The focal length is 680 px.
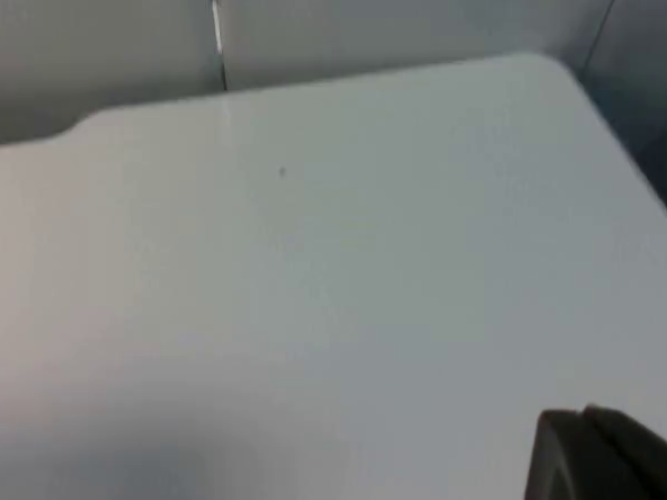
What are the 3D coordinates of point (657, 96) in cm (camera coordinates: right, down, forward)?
(38.4, -18.2, 83.6)

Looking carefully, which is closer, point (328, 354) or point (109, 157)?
point (328, 354)

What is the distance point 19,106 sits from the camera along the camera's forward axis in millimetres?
698

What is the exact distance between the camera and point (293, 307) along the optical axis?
530 millimetres

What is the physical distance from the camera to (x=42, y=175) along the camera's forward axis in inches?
23.81

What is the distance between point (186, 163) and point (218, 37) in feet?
0.490

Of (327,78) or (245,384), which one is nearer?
(245,384)

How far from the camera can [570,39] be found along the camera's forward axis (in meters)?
0.767

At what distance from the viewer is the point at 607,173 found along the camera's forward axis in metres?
0.614

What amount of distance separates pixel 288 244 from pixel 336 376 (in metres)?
0.125

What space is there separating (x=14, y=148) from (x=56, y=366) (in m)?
0.229

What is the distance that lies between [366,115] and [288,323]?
0.232m

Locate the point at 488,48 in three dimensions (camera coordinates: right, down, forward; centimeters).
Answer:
(16.7, -21.7, 75.8)

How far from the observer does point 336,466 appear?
1.504 ft

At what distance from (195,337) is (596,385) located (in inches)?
11.55

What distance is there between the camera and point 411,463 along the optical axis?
1.508 ft

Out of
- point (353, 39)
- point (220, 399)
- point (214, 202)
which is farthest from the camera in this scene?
point (353, 39)

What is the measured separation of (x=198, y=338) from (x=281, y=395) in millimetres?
79

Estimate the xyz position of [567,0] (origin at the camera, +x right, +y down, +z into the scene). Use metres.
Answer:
(0.240, -0.256, 0.725)

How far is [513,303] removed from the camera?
1.751 ft

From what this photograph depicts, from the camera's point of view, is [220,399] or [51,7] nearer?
[220,399]

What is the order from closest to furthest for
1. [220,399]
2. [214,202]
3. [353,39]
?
[220,399], [214,202], [353,39]

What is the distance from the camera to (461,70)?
689 mm
